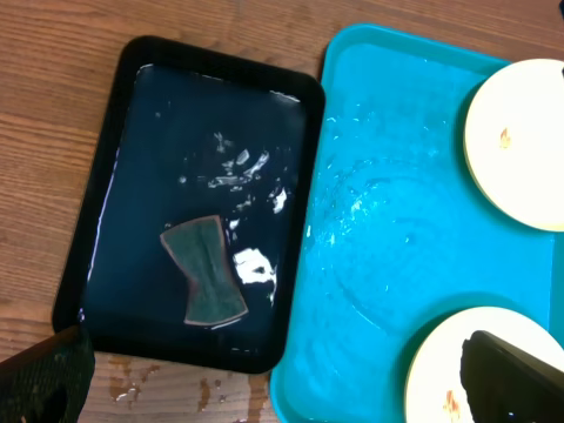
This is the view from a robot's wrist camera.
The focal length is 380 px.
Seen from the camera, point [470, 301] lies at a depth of thirty-nine centimetres.
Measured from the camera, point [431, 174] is forty centimetres away.
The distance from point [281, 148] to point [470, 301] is twenty-five centimetres.
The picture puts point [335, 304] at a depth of thirty-seven centimetres.
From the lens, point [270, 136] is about thirty-eight centimetres away.
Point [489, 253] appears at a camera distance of forty centimetres.
